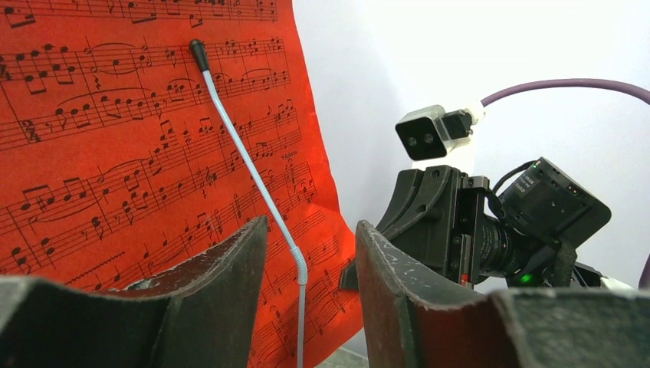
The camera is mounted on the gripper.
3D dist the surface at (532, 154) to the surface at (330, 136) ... 36.9 centimetres
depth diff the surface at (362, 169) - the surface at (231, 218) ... 51.7 centimetres
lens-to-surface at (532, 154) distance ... 56.8 centimetres
